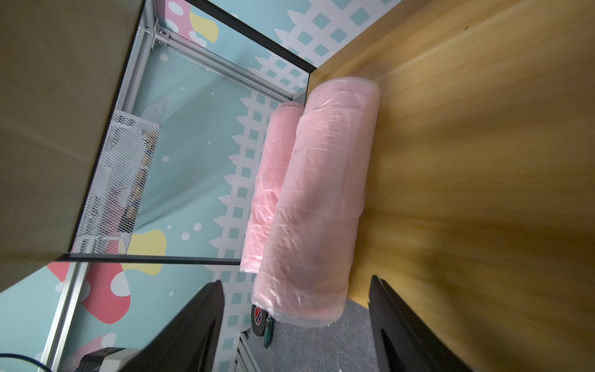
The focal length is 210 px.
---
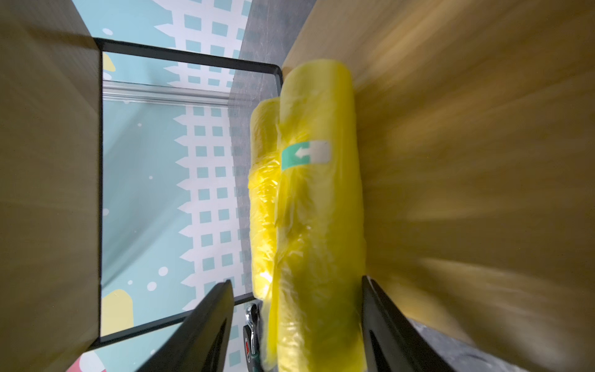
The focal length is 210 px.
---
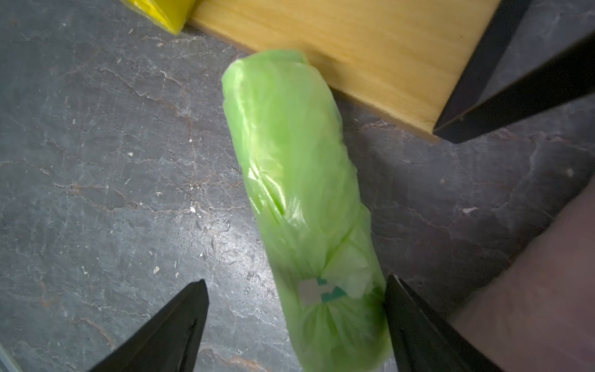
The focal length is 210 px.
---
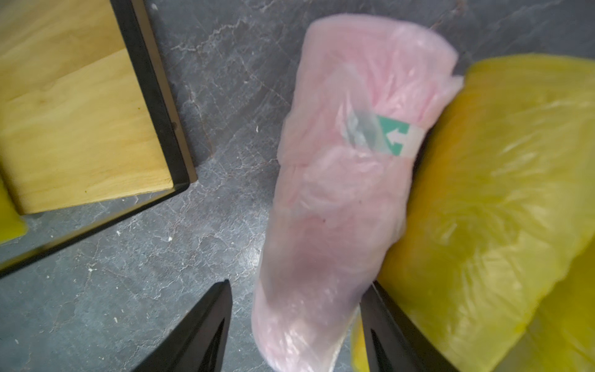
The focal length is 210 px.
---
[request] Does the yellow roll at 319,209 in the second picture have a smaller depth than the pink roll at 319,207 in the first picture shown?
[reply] Yes
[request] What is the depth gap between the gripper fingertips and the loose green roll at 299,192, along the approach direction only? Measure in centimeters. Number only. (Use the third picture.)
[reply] 1.3
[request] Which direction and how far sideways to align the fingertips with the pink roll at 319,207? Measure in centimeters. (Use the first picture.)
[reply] right 1.5
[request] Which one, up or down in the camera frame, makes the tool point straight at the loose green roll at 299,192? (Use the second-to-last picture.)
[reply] up
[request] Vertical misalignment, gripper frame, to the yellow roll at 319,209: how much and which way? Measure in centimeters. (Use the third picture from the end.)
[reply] up 3.6
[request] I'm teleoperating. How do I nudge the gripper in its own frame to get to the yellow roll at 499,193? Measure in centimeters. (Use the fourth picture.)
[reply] right 6.4; up 5.6; back 0.6
